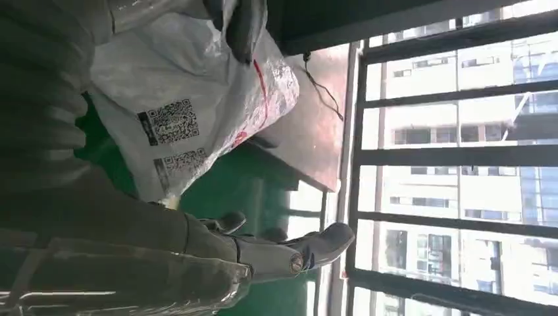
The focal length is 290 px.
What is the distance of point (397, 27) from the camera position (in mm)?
336

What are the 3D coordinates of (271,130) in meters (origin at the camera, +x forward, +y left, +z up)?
(0.385, 0.010, 0.040)

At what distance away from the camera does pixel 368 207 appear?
1777mm

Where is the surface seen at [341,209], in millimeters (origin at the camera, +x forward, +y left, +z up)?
(1658, -361, -285)

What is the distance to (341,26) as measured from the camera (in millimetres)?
344

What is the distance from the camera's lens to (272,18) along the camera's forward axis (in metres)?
0.36

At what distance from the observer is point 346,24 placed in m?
0.34

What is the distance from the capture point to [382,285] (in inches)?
66.62

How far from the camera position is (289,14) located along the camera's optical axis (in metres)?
0.38

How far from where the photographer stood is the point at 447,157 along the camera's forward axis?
62.30 inches

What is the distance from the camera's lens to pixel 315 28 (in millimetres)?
360

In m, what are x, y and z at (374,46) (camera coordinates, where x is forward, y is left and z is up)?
(1.791, -0.604, 0.722)
